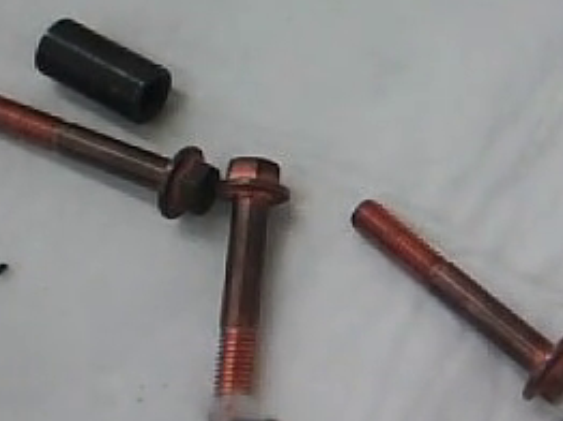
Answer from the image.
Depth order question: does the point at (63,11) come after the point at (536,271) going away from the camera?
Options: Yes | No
Yes

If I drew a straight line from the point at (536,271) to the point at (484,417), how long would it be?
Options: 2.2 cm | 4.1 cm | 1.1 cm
4.1 cm

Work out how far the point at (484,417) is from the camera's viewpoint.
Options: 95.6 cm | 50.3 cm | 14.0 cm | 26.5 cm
26.5 cm

